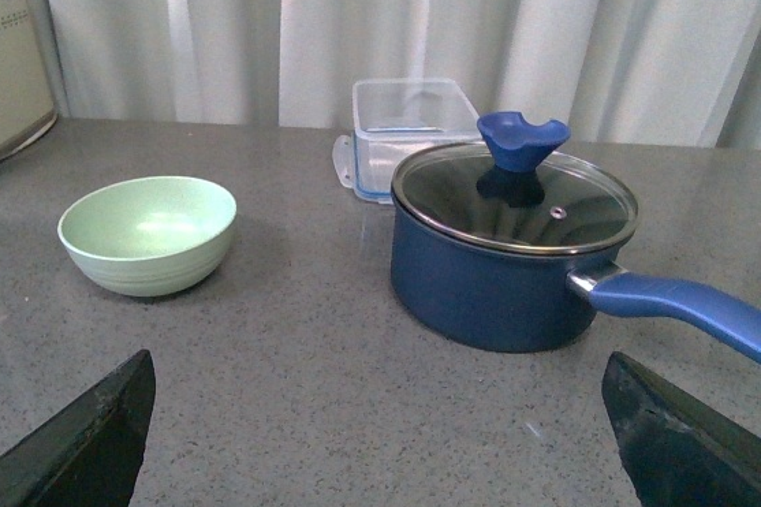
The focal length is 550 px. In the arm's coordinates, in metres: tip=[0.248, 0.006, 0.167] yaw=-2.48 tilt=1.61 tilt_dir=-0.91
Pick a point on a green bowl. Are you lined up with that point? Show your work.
Green bowl: at (149, 237)
Spot straight below the gripper: below the picture
Offset right in the picture ~ -0.167 m
Offset up in the picture ~ 0.352 m
Picture right, in the arm's axes = (cos(yaw), sin(yaw)) = (cos(-2.48), sin(-2.48)) = (-0.789, -0.614)
Picture up, in the arm's axes = (-sin(yaw), cos(yaw)) = (0.614, -0.789)
Move = offset right * picture right + offset up * picture up = -0.167 * (-0.789, -0.614) + 0.352 * (0.614, -0.789) = (0.348, -0.175) m
New position = tip + move = (0.248, 0.006) + (0.348, -0.175) = (0.596, -0.169) m
Distance to move = sqrt(0.348**2 + (-0.175)**2) = 0.390 m
Lined up (within 0.02 m)? 0.390 >= 0.02, so no
